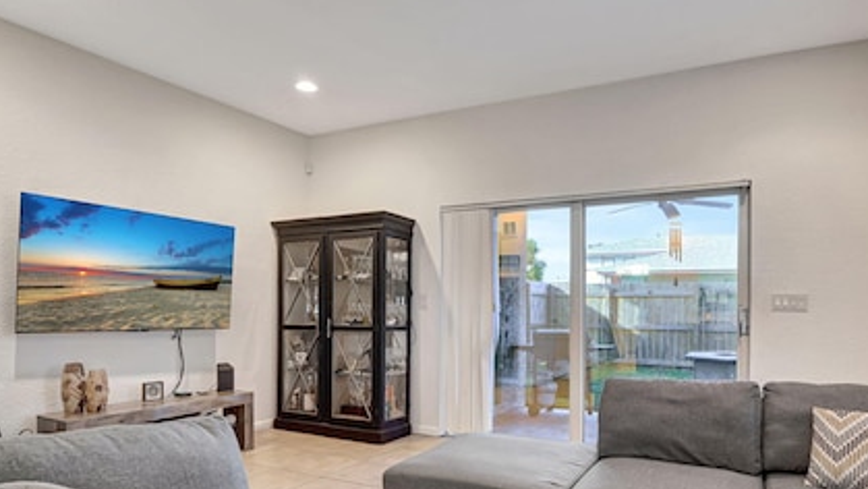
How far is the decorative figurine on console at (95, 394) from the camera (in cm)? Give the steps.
Endpoints: (96, 369), (96, 413)
Physical span ≈ 29.1 cm
Span in the image = 413 − 369 = 44 px
Focal length ≈ 540 px
Depth = focal length × physical span ÷ span in the image = 540 × 29.1 ÷ 44 = 357.1 cm
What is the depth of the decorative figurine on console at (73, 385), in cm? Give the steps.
Endpoints: (73, 361), (73, 415)
Physical span ≈ 33.7 cm
Span in the image = 415 − 361 = 54 px
Depth = focal length × physical span ÷ span in the image = 540 × 33.7 ÷ 54 = 337.0 cm
